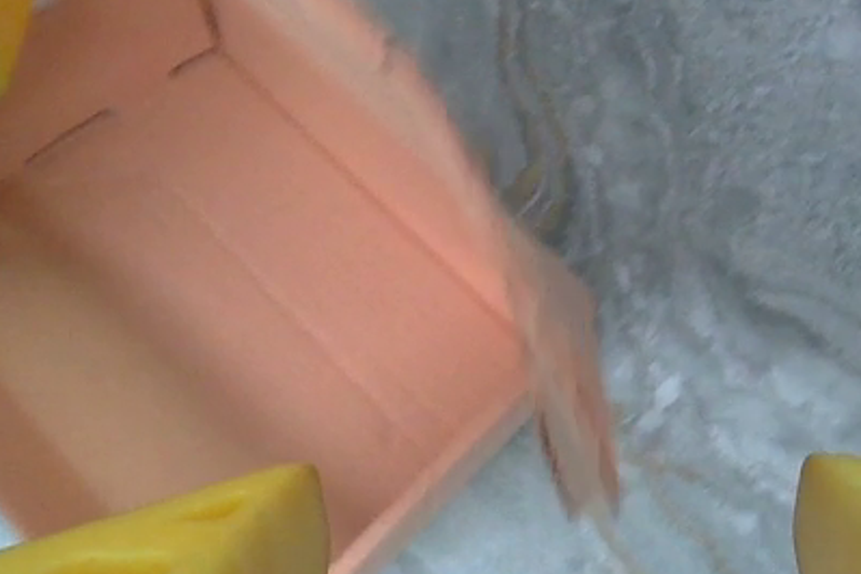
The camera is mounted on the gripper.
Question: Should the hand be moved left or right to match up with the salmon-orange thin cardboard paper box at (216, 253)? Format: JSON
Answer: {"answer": "left"}

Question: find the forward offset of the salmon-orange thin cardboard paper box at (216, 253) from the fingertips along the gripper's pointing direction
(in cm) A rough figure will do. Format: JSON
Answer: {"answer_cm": 13}

